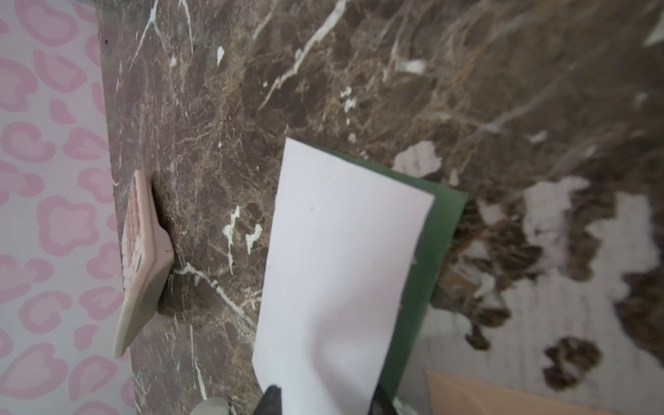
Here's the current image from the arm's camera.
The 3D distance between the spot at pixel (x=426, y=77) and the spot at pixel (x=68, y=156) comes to 0.588 m.
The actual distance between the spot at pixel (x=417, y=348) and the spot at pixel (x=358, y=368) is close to 0.021 m.
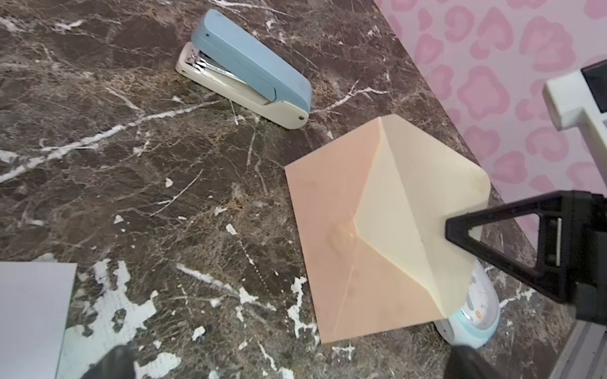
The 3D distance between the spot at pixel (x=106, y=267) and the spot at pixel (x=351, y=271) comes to 0.191 m.
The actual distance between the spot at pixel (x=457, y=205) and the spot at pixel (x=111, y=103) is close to 0.308 m.
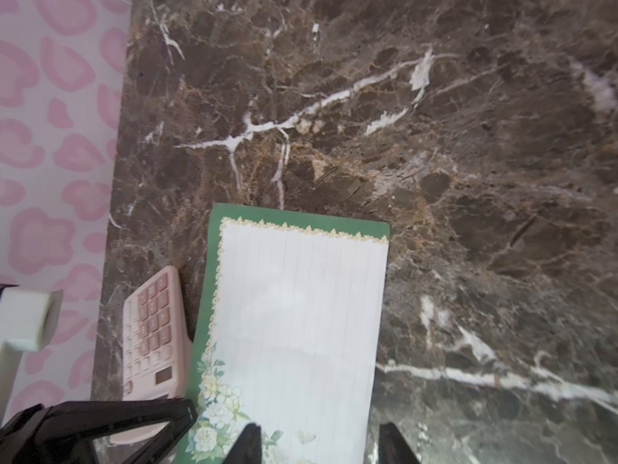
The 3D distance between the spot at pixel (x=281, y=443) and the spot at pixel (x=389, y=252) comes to 0.146 m.
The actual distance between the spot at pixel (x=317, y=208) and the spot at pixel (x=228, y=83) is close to 0.158 m.
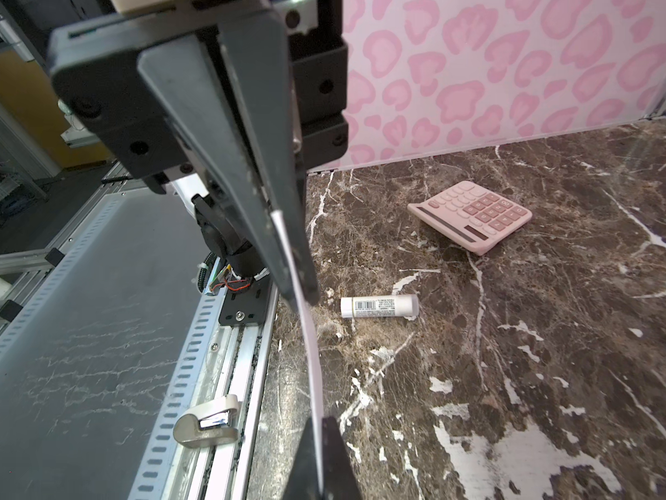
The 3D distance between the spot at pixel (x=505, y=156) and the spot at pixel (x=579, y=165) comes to 0.107 m.
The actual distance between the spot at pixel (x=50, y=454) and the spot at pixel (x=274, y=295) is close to 0.322 m.
